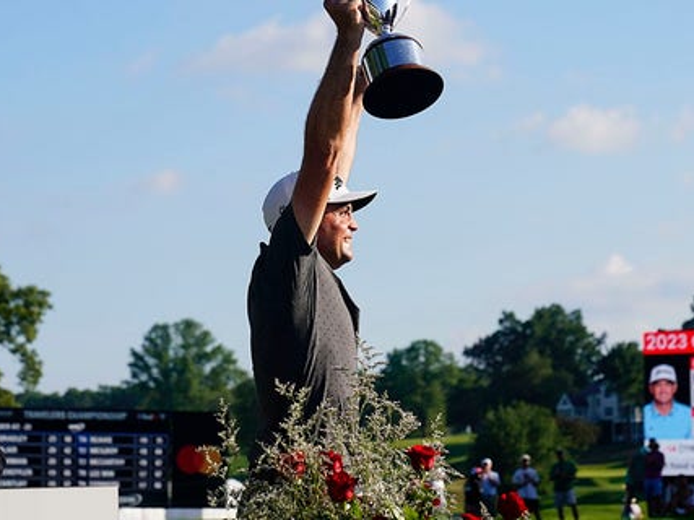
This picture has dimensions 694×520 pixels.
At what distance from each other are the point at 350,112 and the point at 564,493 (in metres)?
31.9

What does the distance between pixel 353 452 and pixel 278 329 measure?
0.67m

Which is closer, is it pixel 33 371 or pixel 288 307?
pixel 288 307

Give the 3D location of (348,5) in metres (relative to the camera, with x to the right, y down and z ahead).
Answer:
(0.00, -0.65, 4.74)

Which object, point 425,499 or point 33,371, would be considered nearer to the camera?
point 425,499

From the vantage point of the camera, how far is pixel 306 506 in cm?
401

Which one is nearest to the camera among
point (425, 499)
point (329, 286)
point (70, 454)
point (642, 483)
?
point (425, 499)

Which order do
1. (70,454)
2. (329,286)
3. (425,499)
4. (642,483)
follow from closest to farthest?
(425,499), (329,286), (70,454), (642,483)

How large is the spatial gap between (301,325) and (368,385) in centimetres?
49

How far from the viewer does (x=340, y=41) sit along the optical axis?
472cm

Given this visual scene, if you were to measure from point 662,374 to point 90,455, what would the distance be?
18.4 metres

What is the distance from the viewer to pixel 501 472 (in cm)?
7985

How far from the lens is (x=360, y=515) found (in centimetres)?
399

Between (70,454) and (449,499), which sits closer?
(449,499)

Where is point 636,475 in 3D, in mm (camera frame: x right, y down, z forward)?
(5663, 4216, 36367)

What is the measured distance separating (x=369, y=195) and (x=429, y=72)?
0.44m

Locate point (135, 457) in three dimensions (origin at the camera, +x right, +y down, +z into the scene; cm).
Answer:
(-314, 293, 2749)

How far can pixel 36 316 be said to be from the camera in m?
43.3

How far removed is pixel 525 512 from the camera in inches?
167

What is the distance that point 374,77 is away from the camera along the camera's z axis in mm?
4939

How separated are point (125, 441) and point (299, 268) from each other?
2320 cm

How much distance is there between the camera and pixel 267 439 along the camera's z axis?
187 inches

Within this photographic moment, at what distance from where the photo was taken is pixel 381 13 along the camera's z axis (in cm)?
518
